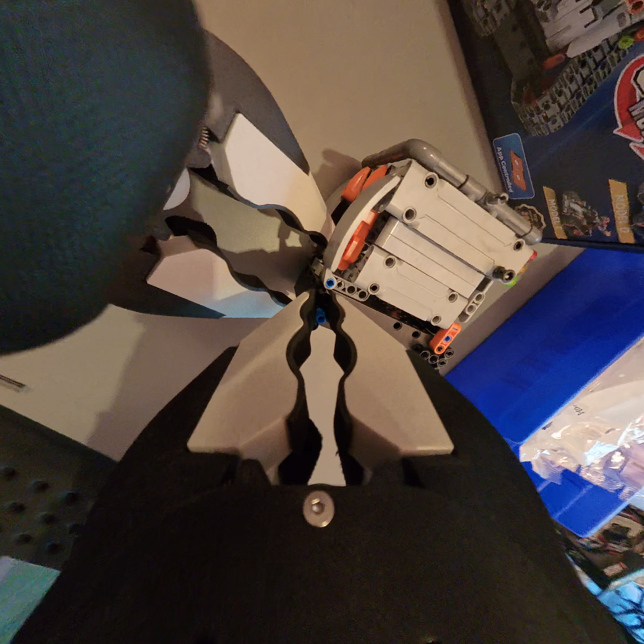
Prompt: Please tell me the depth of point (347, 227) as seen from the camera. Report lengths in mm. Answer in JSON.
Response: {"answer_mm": 130}

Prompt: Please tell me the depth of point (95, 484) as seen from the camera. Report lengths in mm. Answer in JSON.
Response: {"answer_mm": 214}

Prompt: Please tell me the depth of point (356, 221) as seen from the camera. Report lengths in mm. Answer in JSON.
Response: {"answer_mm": 127}

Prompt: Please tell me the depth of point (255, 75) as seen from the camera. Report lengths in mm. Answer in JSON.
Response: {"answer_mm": 95}

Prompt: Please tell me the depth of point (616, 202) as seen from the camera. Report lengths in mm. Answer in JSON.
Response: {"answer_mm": 173}

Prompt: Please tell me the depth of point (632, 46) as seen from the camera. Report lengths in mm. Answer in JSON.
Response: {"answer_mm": 127}

